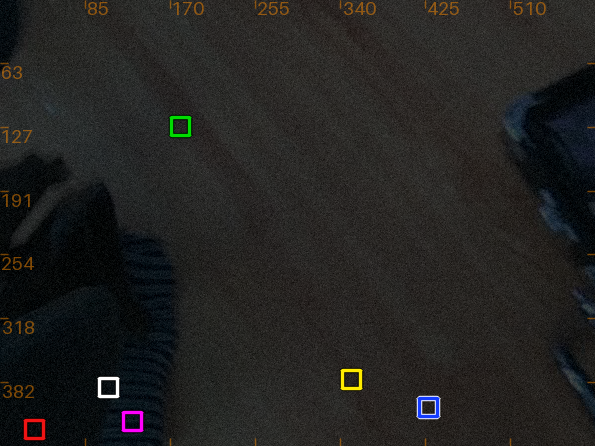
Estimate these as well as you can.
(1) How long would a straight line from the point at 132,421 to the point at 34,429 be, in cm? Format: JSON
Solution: {"result_cm": 28.6}
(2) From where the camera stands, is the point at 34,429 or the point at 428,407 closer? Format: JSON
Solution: {"result": "point at 34,429"}
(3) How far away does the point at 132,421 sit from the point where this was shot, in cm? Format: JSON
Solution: {"result_cm": 39.8}
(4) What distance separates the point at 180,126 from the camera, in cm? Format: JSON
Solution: {"result_cm": 45.8}
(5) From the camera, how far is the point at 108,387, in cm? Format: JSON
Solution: {"result_cm": 15.1}
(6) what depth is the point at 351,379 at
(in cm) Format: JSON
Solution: {"result_cm": 40.9}
